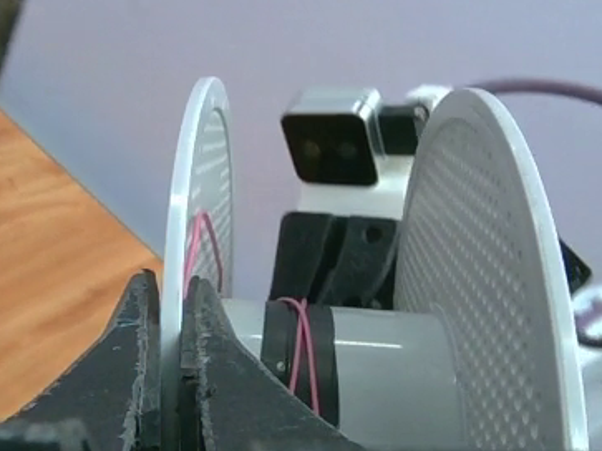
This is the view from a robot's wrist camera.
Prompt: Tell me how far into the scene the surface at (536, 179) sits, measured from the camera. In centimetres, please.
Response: It's 13.8 centimetres away.

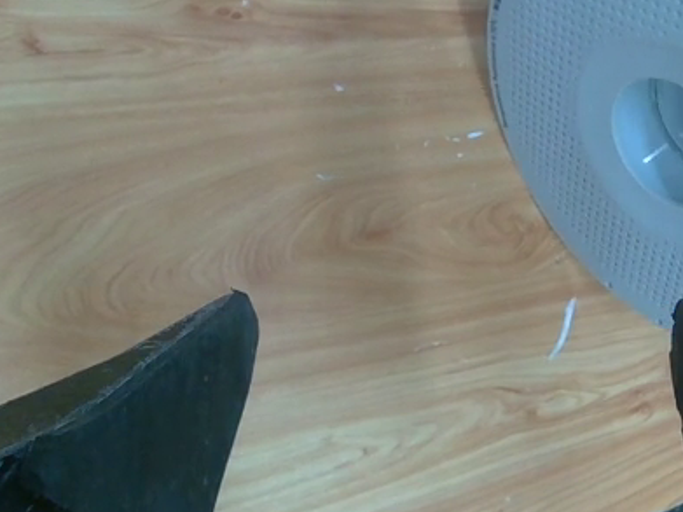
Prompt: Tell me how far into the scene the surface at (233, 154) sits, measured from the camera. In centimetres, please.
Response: It's 31.3 centimetres away.

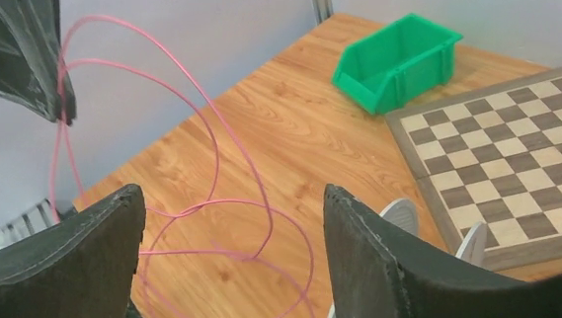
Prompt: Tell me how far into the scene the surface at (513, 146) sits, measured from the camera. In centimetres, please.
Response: It's 57.6 centimetres away.

